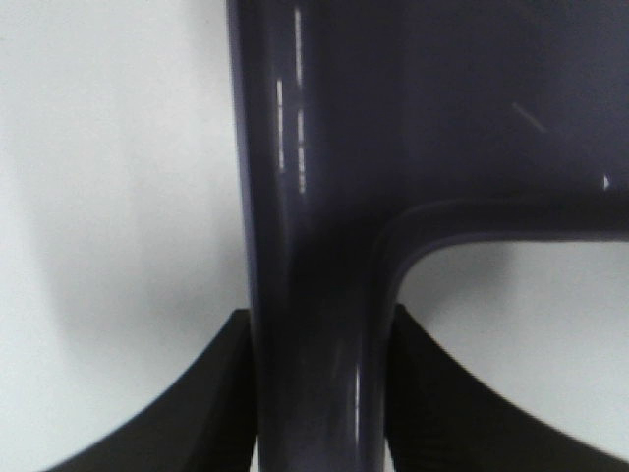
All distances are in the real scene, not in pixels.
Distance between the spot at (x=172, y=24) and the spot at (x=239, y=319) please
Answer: ~69 mm
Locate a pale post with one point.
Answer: I can't answer that: there isn't a pale post in the photo.
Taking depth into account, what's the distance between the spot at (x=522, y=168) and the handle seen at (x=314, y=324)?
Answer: ~62 mm
